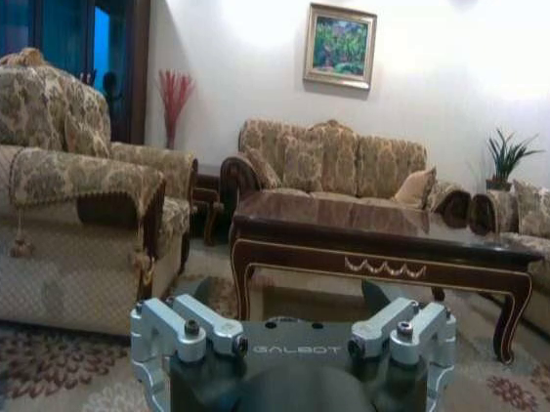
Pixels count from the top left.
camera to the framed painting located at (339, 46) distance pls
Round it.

About 369cm

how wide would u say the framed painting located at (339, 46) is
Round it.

About 79cm

